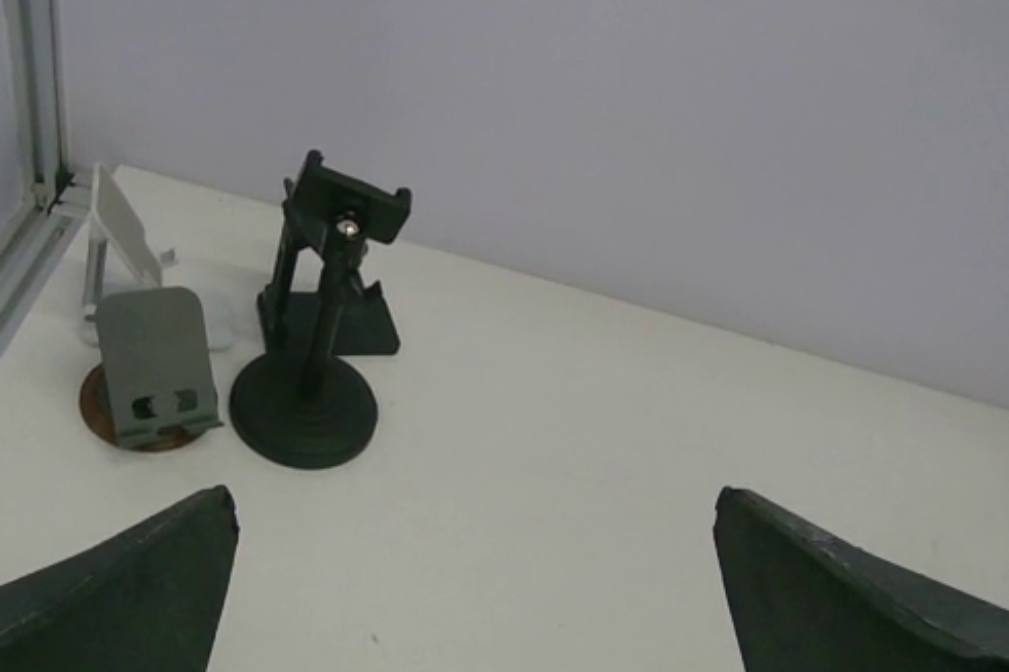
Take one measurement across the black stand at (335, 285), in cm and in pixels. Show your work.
Real size ≈ 20.9 cm
Endpoints: (288, 466), (363, 184)
Size in pixels = sqrt((363 - 288)^2 + (466 - 184)^2) = 292 px
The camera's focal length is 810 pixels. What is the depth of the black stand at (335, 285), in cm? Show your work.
Depth = focal length * real size / size in pixels = 810 * 20.9 / 292 = 58.0 cm
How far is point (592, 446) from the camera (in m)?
0.701
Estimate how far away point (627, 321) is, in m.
0.838
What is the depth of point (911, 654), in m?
0.081
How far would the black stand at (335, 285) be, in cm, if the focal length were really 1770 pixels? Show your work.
Depth = focal length * real size / size in pixels = 1770 * 20.9 / 292 = 126.7 cm
